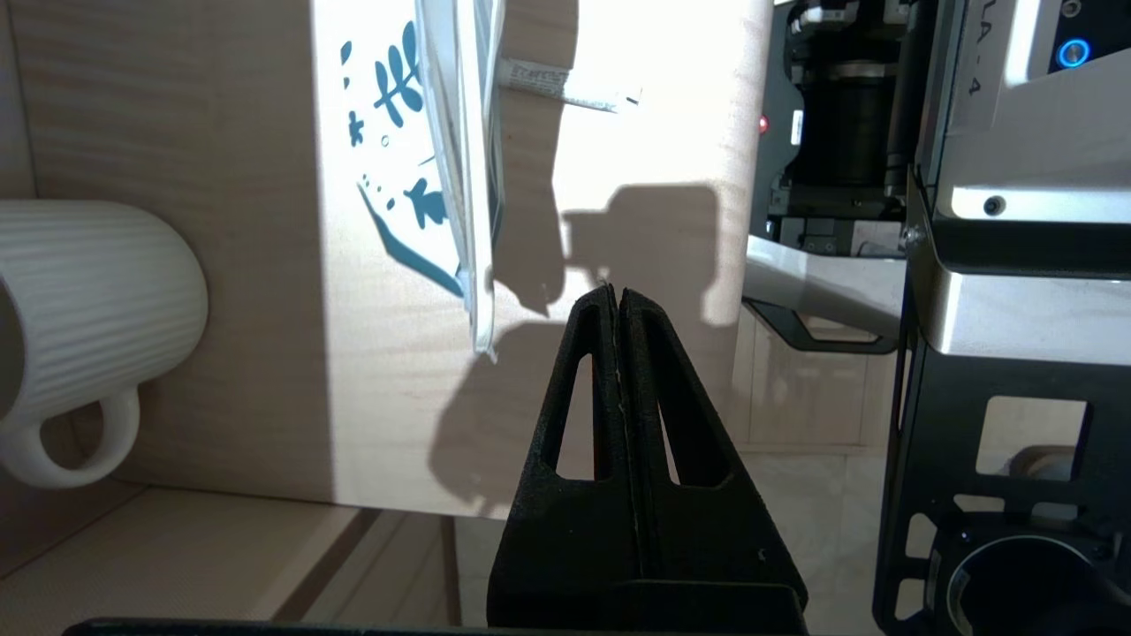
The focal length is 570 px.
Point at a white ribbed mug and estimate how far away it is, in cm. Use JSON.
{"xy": [103, 294], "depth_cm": 23.3}
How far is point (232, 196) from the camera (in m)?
0.282
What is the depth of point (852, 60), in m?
0.751
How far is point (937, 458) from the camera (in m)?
0.374
